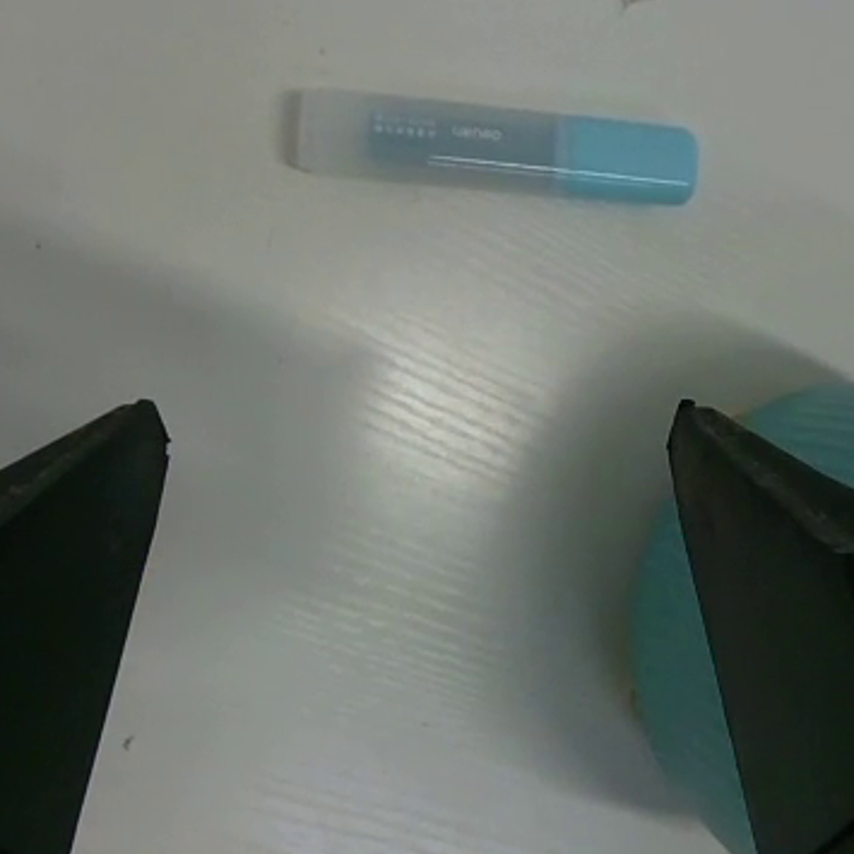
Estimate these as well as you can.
Q1. Quick one: is the light-blue stick near column 494, row 147 leftward of the tool tip? Yes or no?
A1. No.

Q2. How much reach is still needed along the approach axis to get level with the light-blue stick near column 494, row 147?
A2. Around 4.8 inches forward.

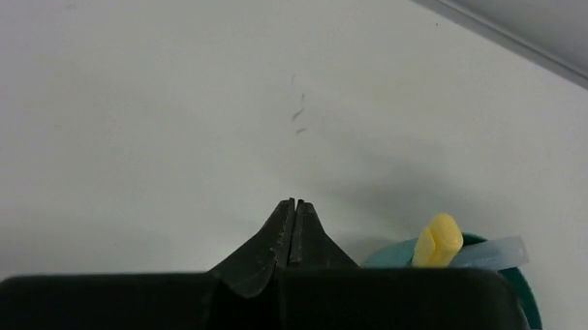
Q3. Quick one: is the tub near column 524, row 292 leftward of the tool tip? Yes or no?
A3. No.

Q4. How much reach is still needed along the approach axis to get level with the tub near column 524, row 292?
A4. Around 1.4 inches forward.

